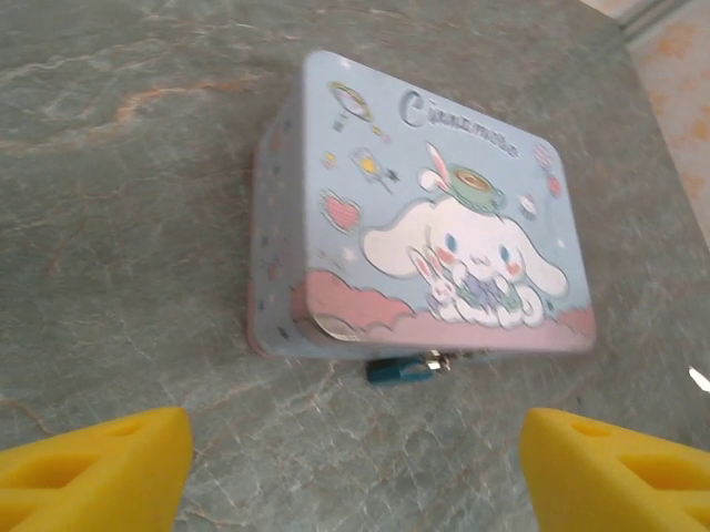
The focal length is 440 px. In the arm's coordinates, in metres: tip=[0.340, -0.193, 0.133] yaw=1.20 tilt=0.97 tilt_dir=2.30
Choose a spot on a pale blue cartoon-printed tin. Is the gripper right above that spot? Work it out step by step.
Pale blue cartoon-printed tin: pixel (413, 222)
Spot straight below the gripper: (207, 434)
Offset right in the picture ≈ 0.058 m
Offset up in the picture ≈ 0.085 m
Picture right, in the arm's axes = (cos(yaw), sin(yaw)) = (cos(1.20), sin(1.20)) = (0.362, 0.932)
Picture up, in the arm's axes = (-sin(yaw), cos(yaw)) = (-0.932, 0.362)
Move = offset right × picture right + offset up × picture up = 0.058 × (0.362, 0.932) + 0.085 × (-0.932, 0.362) = (-0.058, 0.085) m
New position = tip + move = (0.340, -0.193) + (-0.058, 0.085) = (0.282, -0.108) m
Length of the move = √((-0.058)² + 0.085²) = 0.103 m
Lined up (within 0.02 m)? 0.103 ≥ 0.02, so no
